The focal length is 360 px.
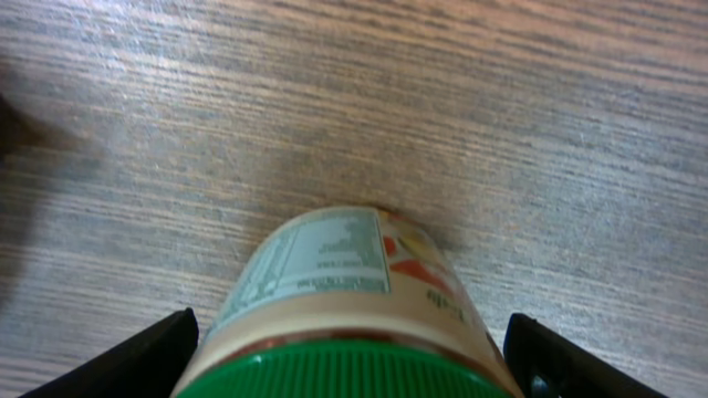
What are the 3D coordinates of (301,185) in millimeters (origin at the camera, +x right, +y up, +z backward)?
(-15, 4, -107)

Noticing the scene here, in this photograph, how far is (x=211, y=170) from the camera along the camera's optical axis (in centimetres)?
10.6

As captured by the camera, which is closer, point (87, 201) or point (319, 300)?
point (319, 300)

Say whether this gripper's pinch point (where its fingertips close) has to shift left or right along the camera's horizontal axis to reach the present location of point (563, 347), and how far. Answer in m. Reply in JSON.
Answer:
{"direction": "right", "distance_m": 0.043}

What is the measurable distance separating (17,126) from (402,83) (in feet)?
0.364

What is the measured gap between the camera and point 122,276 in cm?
11.7

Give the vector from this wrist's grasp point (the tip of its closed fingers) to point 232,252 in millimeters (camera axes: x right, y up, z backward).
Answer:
(-37, 18, -19)

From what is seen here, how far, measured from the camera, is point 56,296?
0.120m

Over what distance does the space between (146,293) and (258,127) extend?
0.226 ft

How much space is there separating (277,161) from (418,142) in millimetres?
41

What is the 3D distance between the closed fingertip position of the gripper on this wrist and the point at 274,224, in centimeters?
3.9

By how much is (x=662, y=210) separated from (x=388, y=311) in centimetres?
10.1

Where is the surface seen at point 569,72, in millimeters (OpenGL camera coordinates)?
(59, 34, -97)

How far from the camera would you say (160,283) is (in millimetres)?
118

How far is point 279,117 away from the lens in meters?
0.101

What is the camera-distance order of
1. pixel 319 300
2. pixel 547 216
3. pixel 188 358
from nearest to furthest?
pixel 319 300 < pixel 188 358 < pixel 547 216

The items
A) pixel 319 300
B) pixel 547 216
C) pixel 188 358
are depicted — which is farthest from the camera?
pixel 547 216

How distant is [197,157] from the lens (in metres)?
0.105

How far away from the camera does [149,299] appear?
12.0 centimetres

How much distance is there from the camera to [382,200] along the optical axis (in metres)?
0.108

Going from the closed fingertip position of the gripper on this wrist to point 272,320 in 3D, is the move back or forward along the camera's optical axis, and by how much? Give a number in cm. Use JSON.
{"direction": "back", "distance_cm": 3.3}

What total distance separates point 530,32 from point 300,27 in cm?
6.1

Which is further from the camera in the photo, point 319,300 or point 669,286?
point 669,286

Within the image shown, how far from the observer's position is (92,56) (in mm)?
97

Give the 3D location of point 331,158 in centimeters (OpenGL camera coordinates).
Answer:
(-0.6, 1.2, -10.5)

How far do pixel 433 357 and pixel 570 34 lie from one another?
9.0cm

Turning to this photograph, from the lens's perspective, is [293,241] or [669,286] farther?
[669,286]
